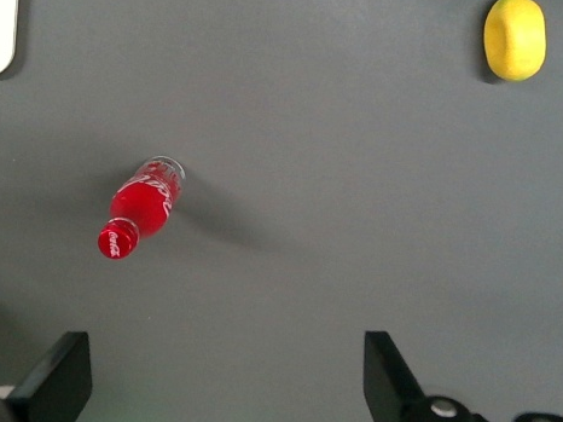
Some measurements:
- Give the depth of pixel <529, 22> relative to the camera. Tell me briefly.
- It's 45.4 cm away.
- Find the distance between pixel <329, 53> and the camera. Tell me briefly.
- The depth is 49.6 cm.
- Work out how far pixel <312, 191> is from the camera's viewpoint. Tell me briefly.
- I'd say 54.7 cm.
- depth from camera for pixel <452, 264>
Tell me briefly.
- Roughly 58.9 cm.
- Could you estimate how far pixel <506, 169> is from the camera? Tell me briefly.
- The camera is 55.2 cm from pixel <506, 169>.
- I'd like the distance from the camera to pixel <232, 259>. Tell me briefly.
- It's about 57.1 cm away.
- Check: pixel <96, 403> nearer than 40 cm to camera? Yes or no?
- No
